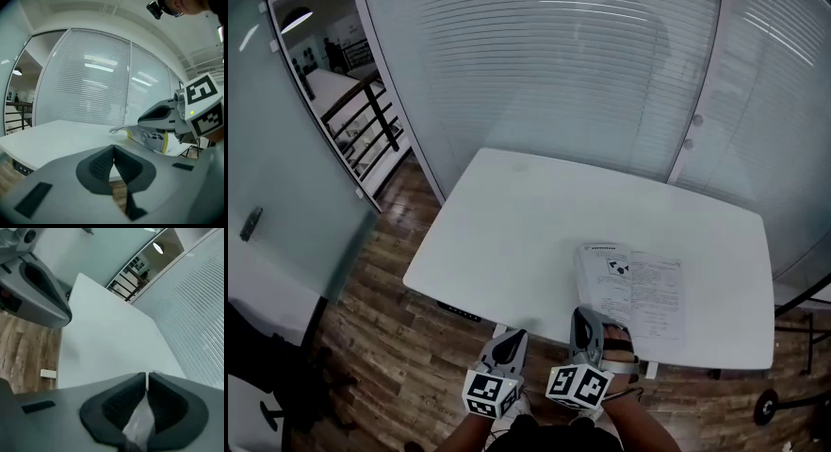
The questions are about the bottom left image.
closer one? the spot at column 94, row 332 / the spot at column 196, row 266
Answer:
spot at column 94, row 332
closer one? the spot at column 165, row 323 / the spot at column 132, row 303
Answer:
spot at column 165, row 323
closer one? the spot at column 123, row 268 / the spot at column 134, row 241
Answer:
spot at column 134, row 241
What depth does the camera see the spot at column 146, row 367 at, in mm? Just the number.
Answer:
347
